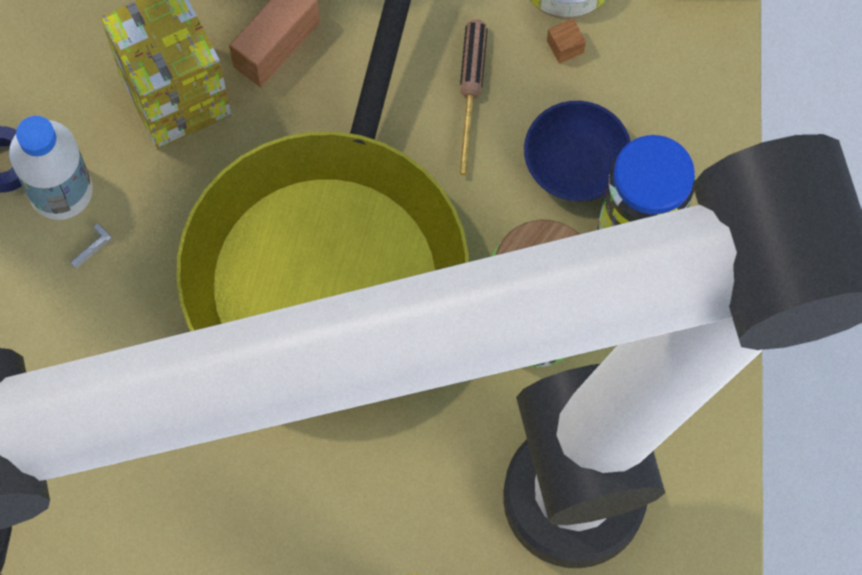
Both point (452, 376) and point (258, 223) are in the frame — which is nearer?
point (452, 376)

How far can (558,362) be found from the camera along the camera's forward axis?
1754 millimetres

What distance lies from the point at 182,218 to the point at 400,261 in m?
0.189

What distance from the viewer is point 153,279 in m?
1.776

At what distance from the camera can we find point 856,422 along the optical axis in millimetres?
2687

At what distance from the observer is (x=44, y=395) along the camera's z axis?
126.9cm

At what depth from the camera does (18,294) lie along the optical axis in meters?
1.772

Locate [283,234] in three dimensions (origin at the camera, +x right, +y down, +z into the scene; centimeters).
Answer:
(-12.5, -4.5, 178.5)

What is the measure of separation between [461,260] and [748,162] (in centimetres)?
59.3

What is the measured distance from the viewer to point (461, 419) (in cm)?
173.9

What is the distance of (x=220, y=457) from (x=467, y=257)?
260 mm

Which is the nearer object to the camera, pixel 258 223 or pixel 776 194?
pixel 776 194

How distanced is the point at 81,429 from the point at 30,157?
0.486 m

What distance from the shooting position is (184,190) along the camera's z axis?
1802 millimetres

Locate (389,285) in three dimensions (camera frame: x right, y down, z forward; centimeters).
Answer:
(-2.4, -0.1, 123.9)

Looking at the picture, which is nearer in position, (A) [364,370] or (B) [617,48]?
(A) [364,370]

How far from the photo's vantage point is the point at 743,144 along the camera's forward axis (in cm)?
181.7
